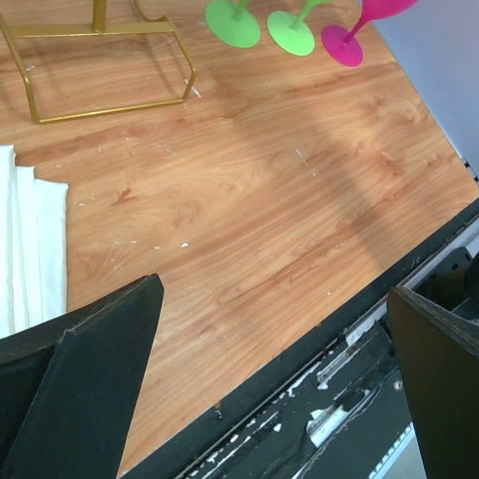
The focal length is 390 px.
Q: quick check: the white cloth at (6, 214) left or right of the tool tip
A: Left
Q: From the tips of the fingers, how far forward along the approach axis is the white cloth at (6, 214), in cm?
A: 11.7 centimetres
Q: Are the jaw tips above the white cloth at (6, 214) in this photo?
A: No
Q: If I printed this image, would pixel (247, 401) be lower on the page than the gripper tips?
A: Yes
